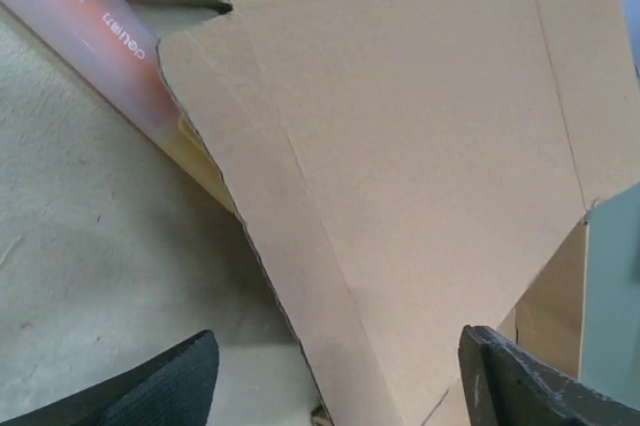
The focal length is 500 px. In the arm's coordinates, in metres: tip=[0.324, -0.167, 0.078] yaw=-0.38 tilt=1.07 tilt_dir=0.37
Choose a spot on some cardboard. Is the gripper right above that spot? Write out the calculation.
Cardboard: pixel (410, 101)
Spot straight below the gripper: (314, 325)
Error right in the picture ≈ 0.091 m
Error up in the picture ≈ 0.076 m
Picture right, in the arm's axes = (cos(yaw), sin(yaw)) = (cos(-0.38), sin(-0.38)) = (0.929, -0.371)
Picture up, in the arm's axes = (-sin(yaw), cos(yaw)) = (0.371, 0.929)
Move = error right * picture right + error up * picture up = 0.091 * (0.929, -0.371) + 0.076 * (0.371, 0.929) = (0.113, 0.037) m
New position = tip + move = (0.324, -0.167) + (0.113, 0.037) = (0.437, -0.130) m
Length of the move = sqrt(0.113^2 + 0.037^2) = 0.119 m
Lined up (within 0.02 m)? 0.119 >= 0.02, so no
